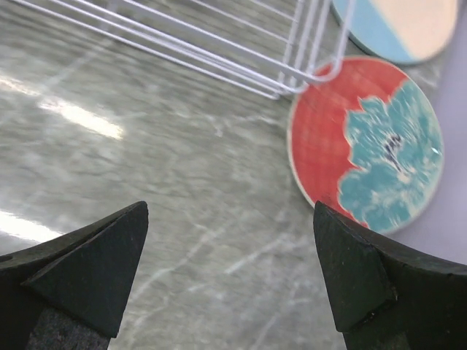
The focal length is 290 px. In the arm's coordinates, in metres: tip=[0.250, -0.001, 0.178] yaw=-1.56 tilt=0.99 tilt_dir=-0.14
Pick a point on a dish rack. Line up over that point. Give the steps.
Dish rack: pixel (265, 47)
Spot straight below the gripper: (200, 204)
Error right in the image: about 0.076 m
Error up in the image: about 0.192 m
Image right, in the arm's axes = (cos(yaw), sin(yaw)) = (cos(-1.56), sin(-1.56)) = (0.011, -1.000)
Image up, in the arm's axes = (-sin(yaw), cos(yaw)) = (1.000, 0.011)
Move = error right * image right + error up * image up = 0.076 * (0.011, -1.000) + 0.192 * (1.000, 0.011) = (0.193, -0.074) m
Goal = tip + move = (0.250, -0.001) + (0.193, -0.074) = (0.443, -0.075) m
Length of the move = sqrt(0.193^2 + (-0.074)^2) = 0.207 m
Lined up to begin with (within 0.02 m)? 0.207 >= 0.02, so no
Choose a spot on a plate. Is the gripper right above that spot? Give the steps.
Plate: pixel (365, 146)
Spot straight below the gripper: (200, 204)
Error right in the image: about 0.207 m
Error up in the image: about 0.074 m
Image right, in the arm's axes = (cos(yaw), sin(yaw)) = (cos(-1.56), sin(-1.56)) = (0.011, -1.000)
Image up, in the arm's axes = (-sin(yaw), cos(yaw)) = (1.000, 0.011)
Move = error right * image right + error up * image up = 0.207 * (0.011, -1.000) + 0.074 * (1.000, 0.011) = (0.076, -0.206) m
Goal = tip + move = (0.250, -0.001) + (0.076, -0.206) = (0.326, -0.207) m
Length of the move = sqrt(0.076^2 + (-0.206)^2) = 0.220 m
Lined up (within 0.02 m)? 0.220 >= 0.02, so no
